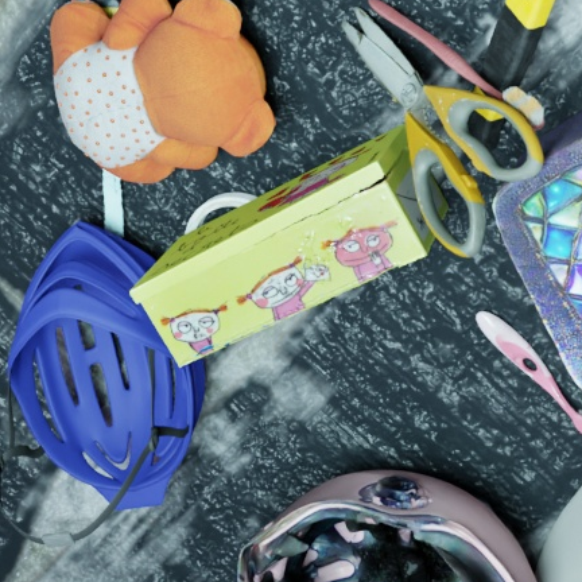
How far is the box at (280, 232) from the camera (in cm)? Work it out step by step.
Edges: (134, 302), (411, 172)
Real size ≈ 23.2 cm
Size in the image = √((411 − 134)² + (302 − 172)²) = 306 px
Focal length ≈ 1240 px
Distance = focal length × real size / size in the image = 1240 × 23.2 / 306 = 94.0 cm
